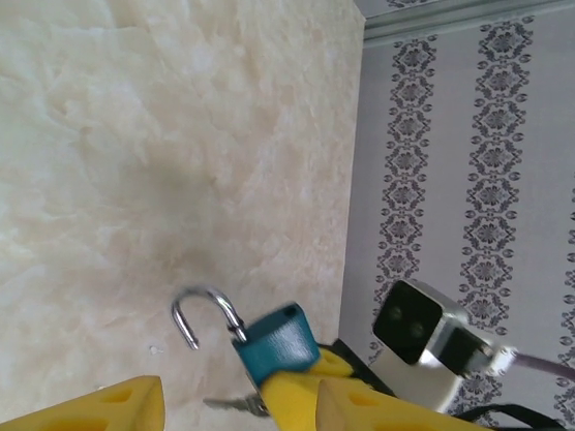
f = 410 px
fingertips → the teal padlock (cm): 10
